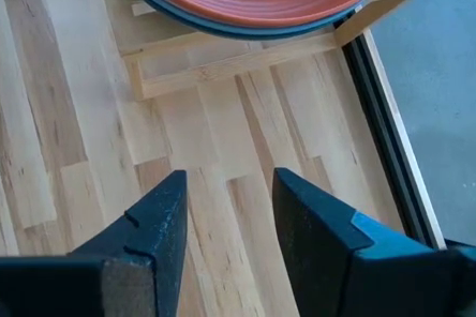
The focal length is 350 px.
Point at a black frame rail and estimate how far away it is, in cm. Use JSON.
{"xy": [390, 135], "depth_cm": 39.8}
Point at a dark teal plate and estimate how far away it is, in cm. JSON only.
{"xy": [172, 9], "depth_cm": 18.1}
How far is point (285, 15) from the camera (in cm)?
18.1
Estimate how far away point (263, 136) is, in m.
0.393
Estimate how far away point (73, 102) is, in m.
0.373
